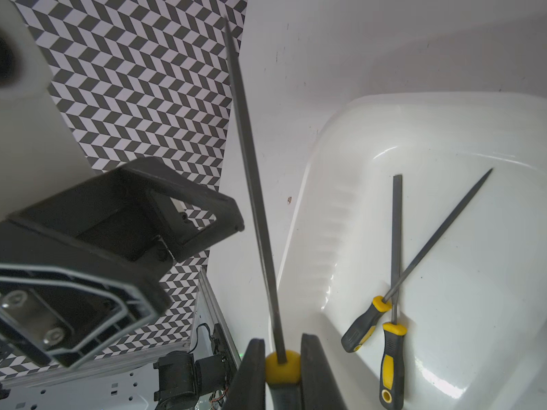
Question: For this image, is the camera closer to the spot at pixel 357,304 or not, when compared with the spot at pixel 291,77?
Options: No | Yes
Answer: Yes

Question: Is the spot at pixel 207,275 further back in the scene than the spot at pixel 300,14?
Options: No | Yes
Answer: Yes

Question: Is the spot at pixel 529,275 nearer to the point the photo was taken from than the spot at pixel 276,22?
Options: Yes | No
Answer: Yes

